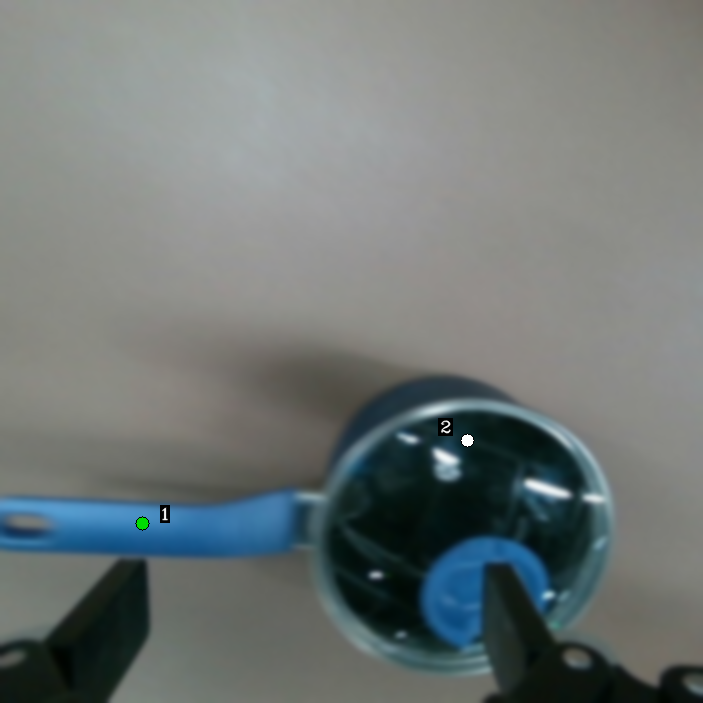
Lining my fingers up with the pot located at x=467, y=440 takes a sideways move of 70 mm to the right.
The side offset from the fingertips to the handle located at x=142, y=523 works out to 96 mm to the left.
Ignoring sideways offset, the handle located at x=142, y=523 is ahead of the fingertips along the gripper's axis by 118 mm.
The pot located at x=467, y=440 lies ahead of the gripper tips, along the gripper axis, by 132 mm.
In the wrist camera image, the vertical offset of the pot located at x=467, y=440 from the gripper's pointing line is 8 mm up.
